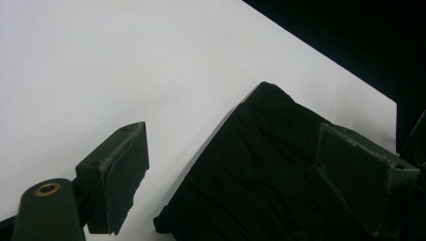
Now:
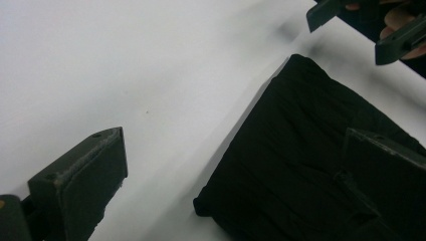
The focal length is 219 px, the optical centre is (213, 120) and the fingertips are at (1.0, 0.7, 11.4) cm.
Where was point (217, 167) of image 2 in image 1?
[178, 188]
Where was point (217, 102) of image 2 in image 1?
[185, 129]
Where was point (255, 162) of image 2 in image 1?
[213, 182]
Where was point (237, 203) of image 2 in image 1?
[194, 220]
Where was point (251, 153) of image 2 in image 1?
[210, 174]
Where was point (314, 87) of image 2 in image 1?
[278, 112]
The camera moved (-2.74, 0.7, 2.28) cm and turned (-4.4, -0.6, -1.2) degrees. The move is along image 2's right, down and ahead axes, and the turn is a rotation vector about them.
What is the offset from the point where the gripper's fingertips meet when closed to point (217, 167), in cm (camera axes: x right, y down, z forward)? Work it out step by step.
Match in image 1: (178, 188)
Lens distortion: small
With the camera's turn undone = (178, 188) rotated by (4.4, 0.6, 1.2) degrees = (180, 169)
Disparity in x = 180 - 217 = -37 px
Pixels from centre = 180 - 213 = -33 px
Depth = (focal length * move right - pixels from centre * move ahead) / disparity = (219 * (-2.74) - (-33) * 2.28) / (-37) = (-600.06 - (-75.24)) / (-37) = -524.82 / (-37) = 14.2 cm
Right of the camera = (x - centre x) * depth / focal length = (217 - 213) * 14.2 / 219 = 0.3 cm
Down from the camera = (y - centre y) * depth / focal length = (167 - 120) * 14.2 / 219 = 3.0 cm
Offset = (right, down, depth) - fingertips = (0.3, 3.0, 14.2) - (1.0, 0.7, 11.4) = (-0.7, 2.3, 2.8) cm
Between the fingers? no
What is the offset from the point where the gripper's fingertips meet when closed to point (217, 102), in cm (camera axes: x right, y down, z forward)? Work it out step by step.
Match in image 1: (185, 129)
Lens distortion: small
With the camera's turn undone = (185, 129) rotated by (4.4, 0.6, 1.2) degrees = (187, 112)
Disparity in x = 187 - 217 = -30 px
Pixels from centre = 187 - 213 = -26 px
Depth = (focal length * move right - pixels from centre * move ahead) / disparity = (219 * (-2.74) - (-26) * 2.28) / (-30) = (-600.06 - (-59.28)) / (-30) = -540.78 / (-30) = 18.0 cm
Right of the camera = (x - centre x) * depth / focal length = (217 - 213) * 18.0 / 219 = 0.3 cm
Down from the camera = (y - centre y) * depth / focal length = (102 - 120) * 18.0 / 219 = -1.5 cm
Offset = (right, down, depth) - fingertips = (0.3, -1.5, 18.0) - (1.0, 0.7, 11.4) = (-0.7, -2.2, 6.6) cm
Between the fingers? no
